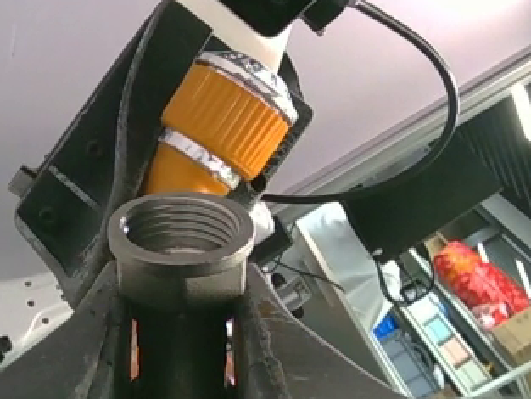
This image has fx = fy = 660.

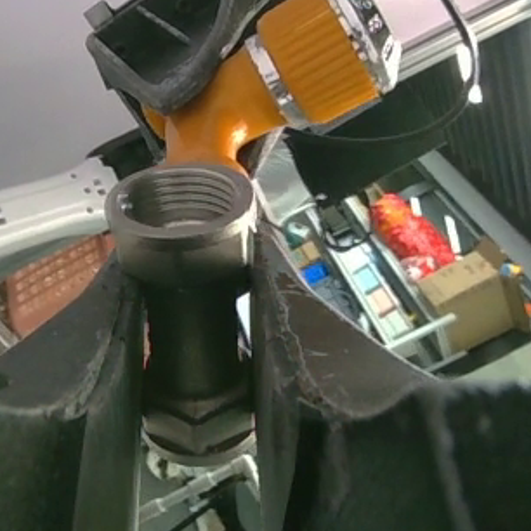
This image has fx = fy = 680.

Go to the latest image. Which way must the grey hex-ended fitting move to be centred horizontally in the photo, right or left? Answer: right
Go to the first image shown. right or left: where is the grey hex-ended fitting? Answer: left
